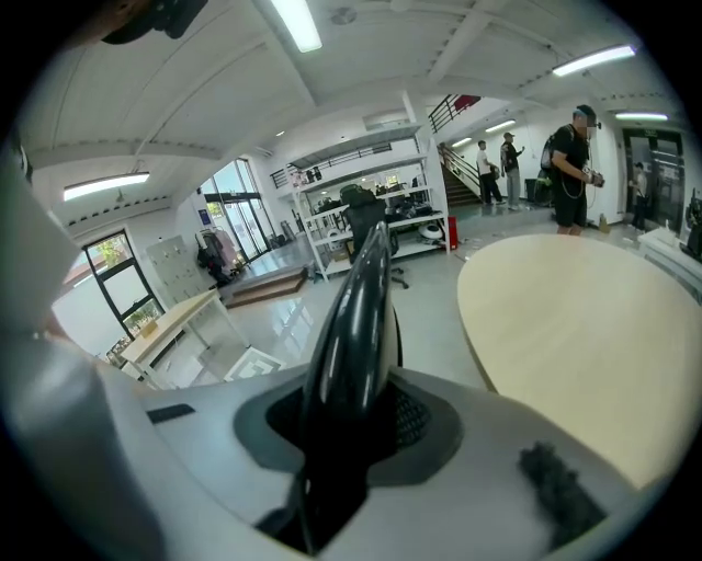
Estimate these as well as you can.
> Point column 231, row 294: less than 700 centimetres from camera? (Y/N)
Y.
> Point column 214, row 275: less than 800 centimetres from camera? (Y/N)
Y.
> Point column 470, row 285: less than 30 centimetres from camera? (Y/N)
N.
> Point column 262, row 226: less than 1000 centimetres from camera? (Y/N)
Y.
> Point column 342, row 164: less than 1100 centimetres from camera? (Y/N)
Y.
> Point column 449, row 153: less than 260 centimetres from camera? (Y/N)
N.
